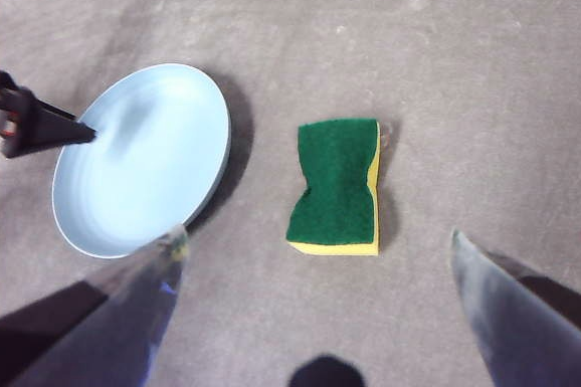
Seen from the wrist camera, the plate at x=149, y=173 is offset from the fingertips by 0.17 m left.
The approach-axis offset between the TCP and the plate at x=149, y=173 is 0.29 m.
Relative to the gripper, the sponge at x=335, y=216 is on the right.
For the fingertips to be even with the sponge at x=335, y=216, the arm must advance 0.17 m.
